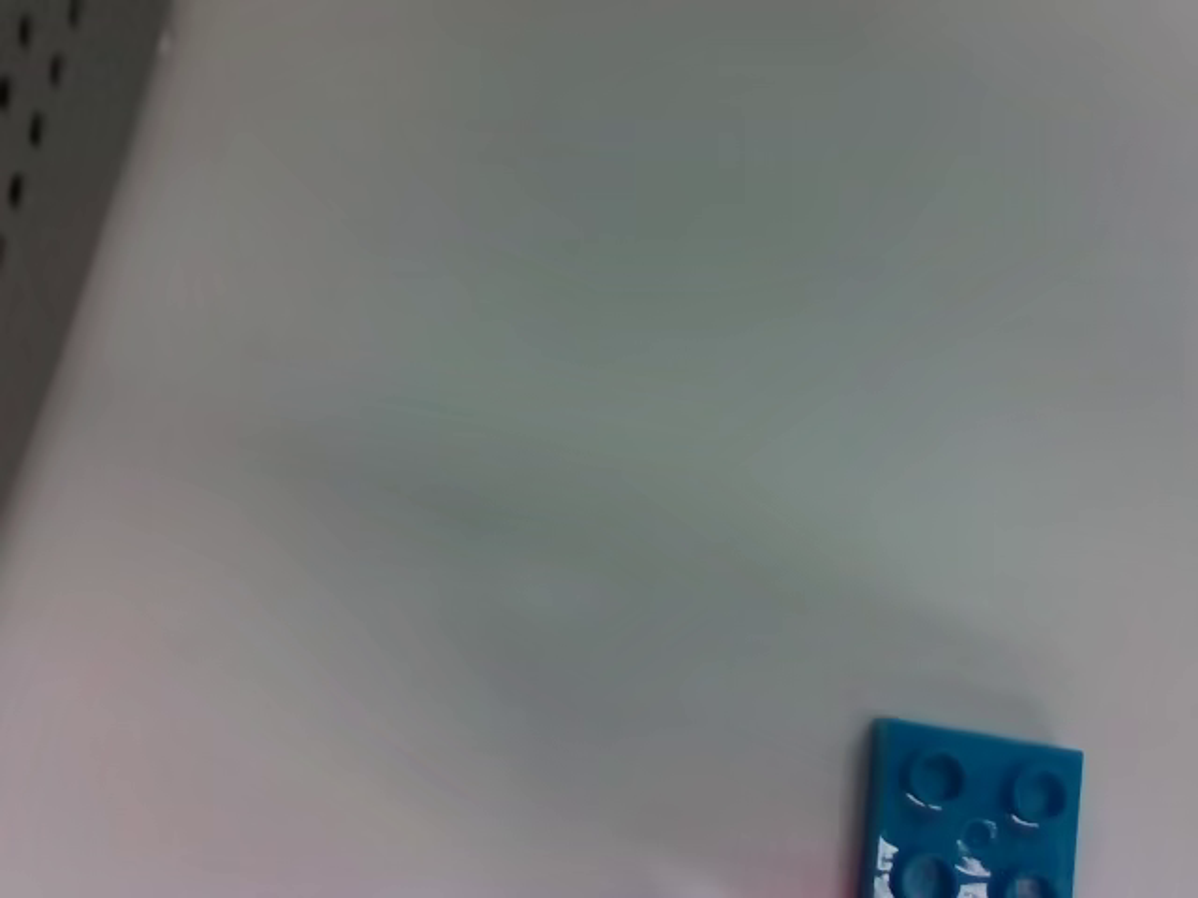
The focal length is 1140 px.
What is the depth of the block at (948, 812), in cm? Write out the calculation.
Physical span ≈ 3.3 cm
Edges: (864, 807), (1077, 822)
Span in pixels = √((1077 − 864)² + (822 − 807)²) = 214 px
Distance from the camera = focal length × physical span ÷ span in pixels = 1140 × 3.3 ÷ 214 = 17.6 cm
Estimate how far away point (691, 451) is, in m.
0.202
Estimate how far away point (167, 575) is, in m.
0.196
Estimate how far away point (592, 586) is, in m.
0.196
